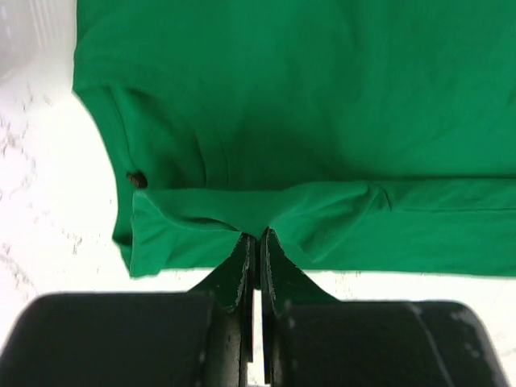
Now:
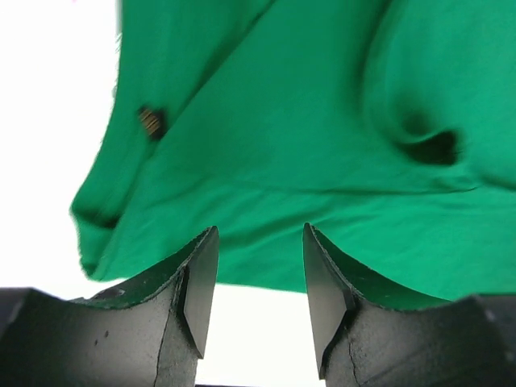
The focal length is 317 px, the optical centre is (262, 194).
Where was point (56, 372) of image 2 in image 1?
on the gripper
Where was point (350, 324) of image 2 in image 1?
on the gripper
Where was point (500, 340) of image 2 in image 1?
on the gripper
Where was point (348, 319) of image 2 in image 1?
on the gripper
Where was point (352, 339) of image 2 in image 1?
on the gripper
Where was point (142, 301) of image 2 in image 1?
on the gripper
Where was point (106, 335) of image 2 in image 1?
on the gripper
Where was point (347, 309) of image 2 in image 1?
on the gripper
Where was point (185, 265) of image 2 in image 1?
on the gripper
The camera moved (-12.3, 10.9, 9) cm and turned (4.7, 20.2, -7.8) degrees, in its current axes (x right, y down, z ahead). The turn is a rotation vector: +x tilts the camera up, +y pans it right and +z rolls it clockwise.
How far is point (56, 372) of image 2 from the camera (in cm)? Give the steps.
Match in image 1: it moves with the camera, so can't triangulate
Depth ≈ 3.9 cm
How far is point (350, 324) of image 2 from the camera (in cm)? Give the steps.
Match in image 1: it moves with the camera, so can't triangulate
Depth ≈ 7.0 cm
